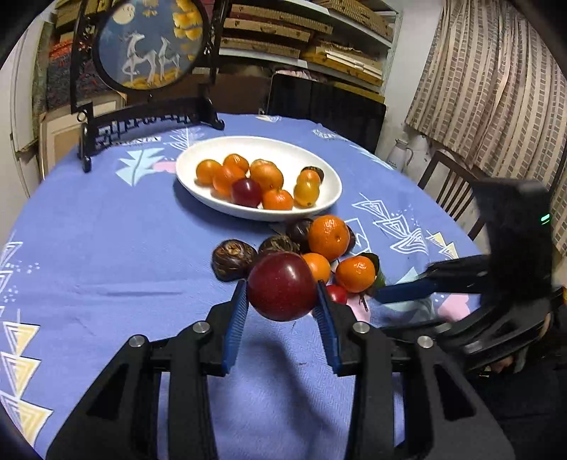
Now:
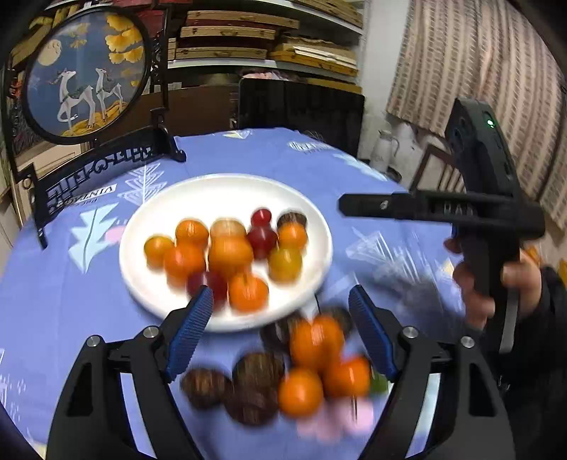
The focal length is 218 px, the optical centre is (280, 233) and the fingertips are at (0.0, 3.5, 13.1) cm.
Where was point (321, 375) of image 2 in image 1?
[330, 262]
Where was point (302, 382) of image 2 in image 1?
[315, 260]
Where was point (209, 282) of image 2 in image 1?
[251, 187]
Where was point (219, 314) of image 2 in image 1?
[255, 208]
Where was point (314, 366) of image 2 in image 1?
[325, 254]
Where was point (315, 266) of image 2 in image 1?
[327, 198]
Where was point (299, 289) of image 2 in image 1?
[314, 208]
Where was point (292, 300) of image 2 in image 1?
[310, 211]
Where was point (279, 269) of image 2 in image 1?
[300, 196]
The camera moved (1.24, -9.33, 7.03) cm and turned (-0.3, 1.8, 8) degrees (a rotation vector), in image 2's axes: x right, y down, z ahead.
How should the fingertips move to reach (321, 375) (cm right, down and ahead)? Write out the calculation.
In image 1: (330, 262)
Lens distortion: too large to triangulate
Depth by eye ≈ 14.3 cm
Right of the camera ≈ 3.2 cm
Down from the camera ≈ 11.3 cm
Offset = (right, down, depth) − fingertips = (3.2, 11.3, 14.3) − (0.0, 3.5, 13.1) = (3.2, 7.8, 1.2) cm
Between the fingers? no
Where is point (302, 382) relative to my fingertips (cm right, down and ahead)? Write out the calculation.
In image 1: (315, 260)
Lens distortion: too large to triangulate
Depth by eye ≈ 13.3 cm
Right of the camera ≈ 1.6 cm
Down from the camera ≈ 11.0 cm
Offset = (right, down, depth) − fingertips = (1.6, 11.0, 13.3) − (0.0, 3.5, 13.1) = (1.6, 7.5, 0.2) cm
Between the fingers? no
